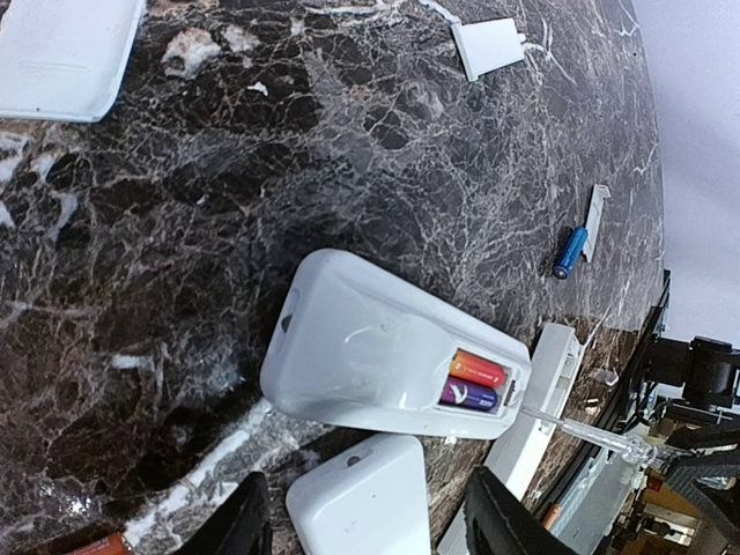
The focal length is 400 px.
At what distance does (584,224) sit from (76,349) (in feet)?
0.948

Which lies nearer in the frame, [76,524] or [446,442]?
[76,524]

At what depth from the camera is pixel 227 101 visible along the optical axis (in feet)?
0.313

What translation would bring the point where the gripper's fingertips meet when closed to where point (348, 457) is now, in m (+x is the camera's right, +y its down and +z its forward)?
(-0.006, 0.006, 0.033)

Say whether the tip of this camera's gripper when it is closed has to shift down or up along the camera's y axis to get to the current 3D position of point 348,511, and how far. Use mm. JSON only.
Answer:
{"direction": "down", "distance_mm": 23}

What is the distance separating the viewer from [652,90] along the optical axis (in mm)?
435

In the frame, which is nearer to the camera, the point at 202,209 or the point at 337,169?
the point at 202,209

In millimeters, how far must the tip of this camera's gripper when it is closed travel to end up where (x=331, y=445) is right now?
40

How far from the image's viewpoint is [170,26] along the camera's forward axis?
0.082 metres

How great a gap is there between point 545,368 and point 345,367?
0.144m

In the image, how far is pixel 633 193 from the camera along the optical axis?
336 millimetres

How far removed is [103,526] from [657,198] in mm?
625

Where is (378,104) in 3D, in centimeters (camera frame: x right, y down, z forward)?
(0.6, -5.9, 12.6)

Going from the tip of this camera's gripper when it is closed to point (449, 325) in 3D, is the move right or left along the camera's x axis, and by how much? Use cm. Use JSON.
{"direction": "right", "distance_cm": 2.8}

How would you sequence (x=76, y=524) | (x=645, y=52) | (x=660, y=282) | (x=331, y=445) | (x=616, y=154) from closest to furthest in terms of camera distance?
(x=76, y=524) < (x=331, y=445) < (x=616, y=154) < (x=645, y=52) < (x=660, y=282)

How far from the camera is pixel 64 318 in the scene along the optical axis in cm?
7.6

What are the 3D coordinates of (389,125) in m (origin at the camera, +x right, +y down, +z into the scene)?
(0.010, -0.053, 0.130)

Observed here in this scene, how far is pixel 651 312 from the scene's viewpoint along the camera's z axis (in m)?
0.461

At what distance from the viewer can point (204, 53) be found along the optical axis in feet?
0.291

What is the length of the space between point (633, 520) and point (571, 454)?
12.976 feet

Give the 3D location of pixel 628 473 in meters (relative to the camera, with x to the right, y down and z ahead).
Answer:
(0.520, 0.376, 0.583)

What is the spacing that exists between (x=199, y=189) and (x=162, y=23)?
47 millimetres

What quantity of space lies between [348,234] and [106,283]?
73mm

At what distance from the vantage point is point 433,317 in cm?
12.6

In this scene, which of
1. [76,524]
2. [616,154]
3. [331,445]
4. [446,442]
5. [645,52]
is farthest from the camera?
[645,52]

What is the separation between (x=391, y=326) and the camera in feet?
0.376

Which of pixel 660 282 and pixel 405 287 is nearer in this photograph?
pixel 405 287
